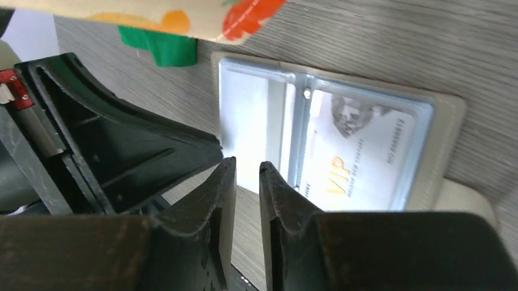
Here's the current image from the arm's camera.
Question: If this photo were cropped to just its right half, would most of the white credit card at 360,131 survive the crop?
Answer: Yes.

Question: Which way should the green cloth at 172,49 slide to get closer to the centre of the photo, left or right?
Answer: Right.

